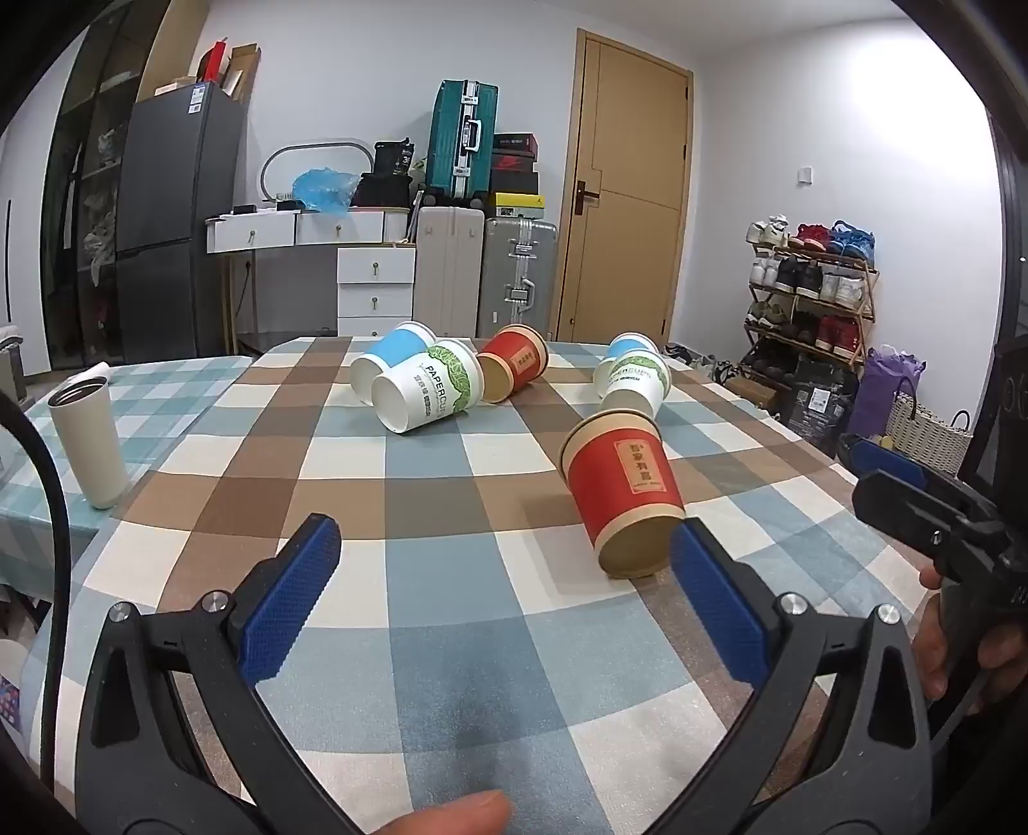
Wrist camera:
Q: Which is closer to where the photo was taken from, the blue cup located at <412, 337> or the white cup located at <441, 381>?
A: the white cup
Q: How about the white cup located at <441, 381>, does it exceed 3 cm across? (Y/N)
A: Y
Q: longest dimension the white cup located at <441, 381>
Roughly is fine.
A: about 10 cm
